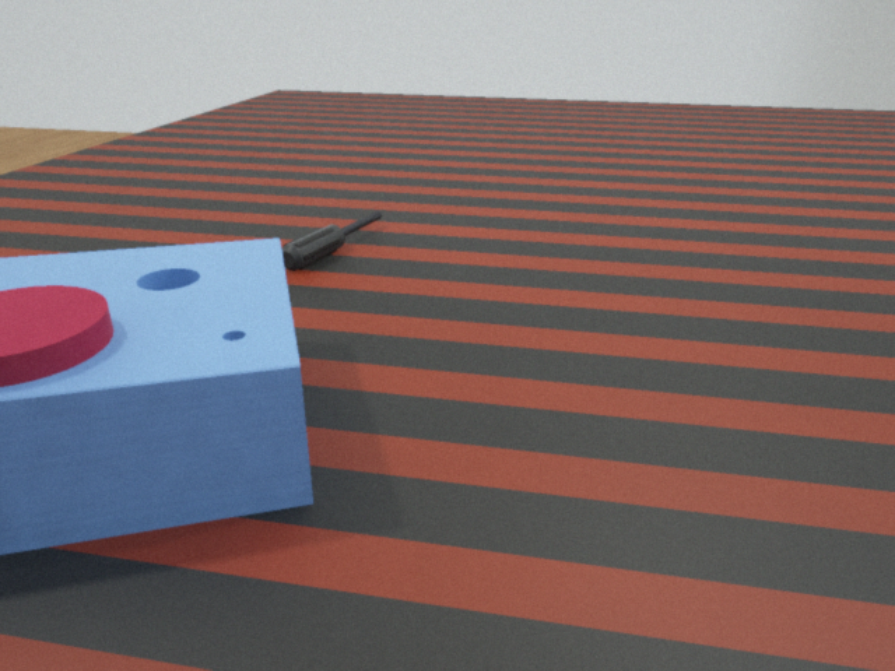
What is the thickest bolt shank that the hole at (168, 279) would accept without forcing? 0.9 in
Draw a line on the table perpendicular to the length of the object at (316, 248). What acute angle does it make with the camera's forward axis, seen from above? 64 deg
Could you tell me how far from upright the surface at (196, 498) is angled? 0 deg
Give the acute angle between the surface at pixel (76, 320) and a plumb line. 90 deg
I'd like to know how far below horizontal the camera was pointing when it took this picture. 26 deg
